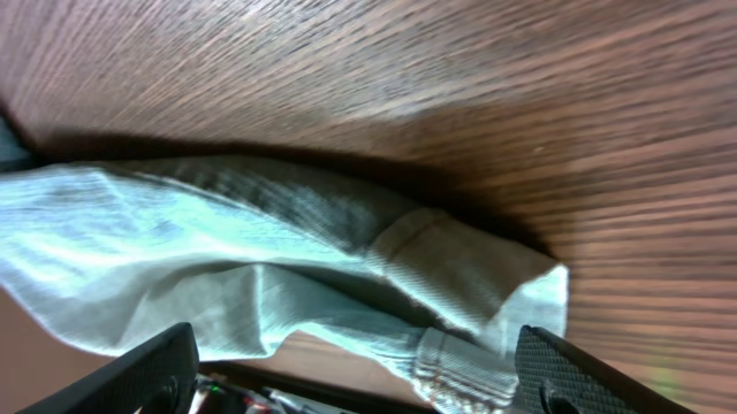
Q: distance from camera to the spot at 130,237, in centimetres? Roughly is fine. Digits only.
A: 18
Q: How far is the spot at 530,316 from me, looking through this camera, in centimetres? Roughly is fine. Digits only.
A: 12
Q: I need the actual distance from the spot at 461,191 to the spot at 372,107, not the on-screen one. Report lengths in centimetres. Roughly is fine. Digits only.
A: 3
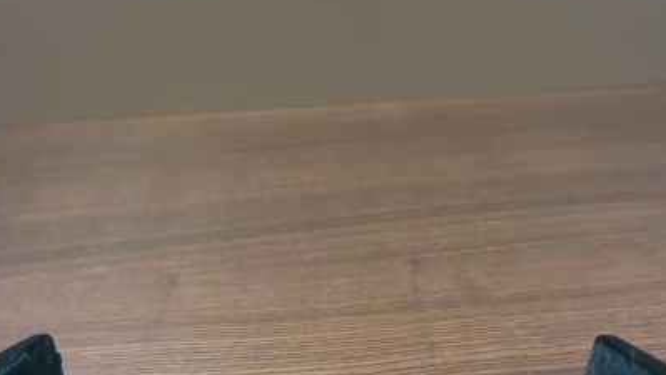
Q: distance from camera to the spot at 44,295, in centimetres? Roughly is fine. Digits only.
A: 37
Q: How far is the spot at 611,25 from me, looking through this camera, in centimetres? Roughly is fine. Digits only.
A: 59
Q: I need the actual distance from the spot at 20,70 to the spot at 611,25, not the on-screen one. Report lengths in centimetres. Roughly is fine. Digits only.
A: 64
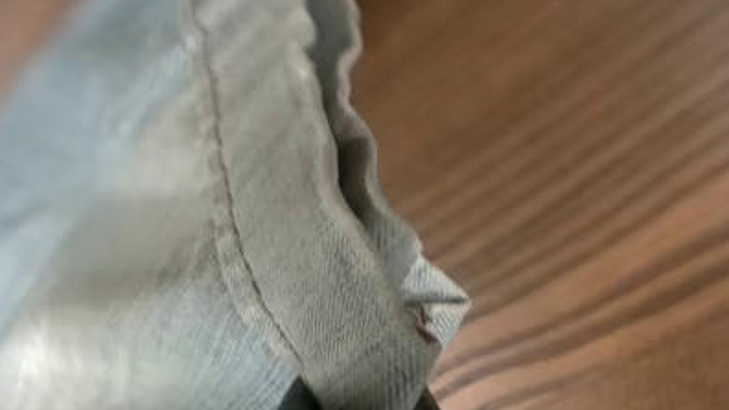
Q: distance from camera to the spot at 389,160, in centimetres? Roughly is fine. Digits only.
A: 22
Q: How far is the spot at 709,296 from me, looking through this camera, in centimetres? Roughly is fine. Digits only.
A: 22
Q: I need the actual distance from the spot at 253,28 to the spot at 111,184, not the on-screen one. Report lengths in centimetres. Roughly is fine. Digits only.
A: 10
